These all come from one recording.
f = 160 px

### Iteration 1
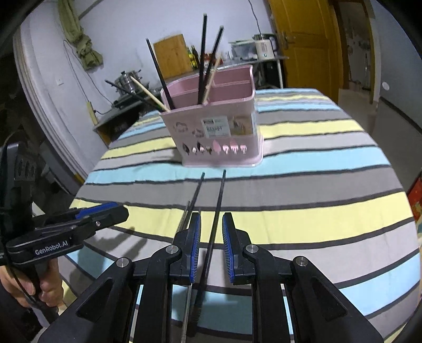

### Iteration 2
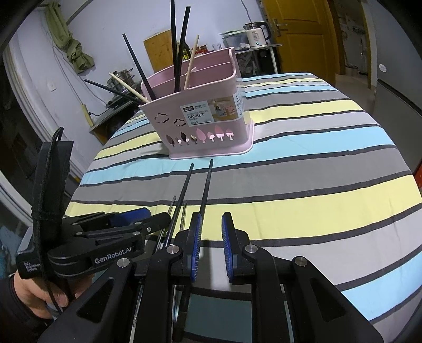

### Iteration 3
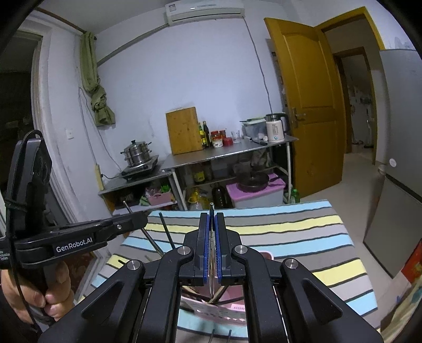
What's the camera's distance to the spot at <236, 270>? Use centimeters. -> around 6.8 cm
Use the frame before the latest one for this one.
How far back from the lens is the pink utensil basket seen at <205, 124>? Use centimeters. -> around 20.8 cm
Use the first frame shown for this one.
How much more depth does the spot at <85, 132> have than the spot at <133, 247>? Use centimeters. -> around 84.9 cm
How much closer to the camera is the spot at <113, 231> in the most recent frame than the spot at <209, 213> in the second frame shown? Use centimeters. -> 6.9 cm
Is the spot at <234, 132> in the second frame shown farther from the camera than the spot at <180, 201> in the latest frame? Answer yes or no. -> no
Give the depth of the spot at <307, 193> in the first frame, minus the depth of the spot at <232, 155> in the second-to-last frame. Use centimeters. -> -4.6 cm
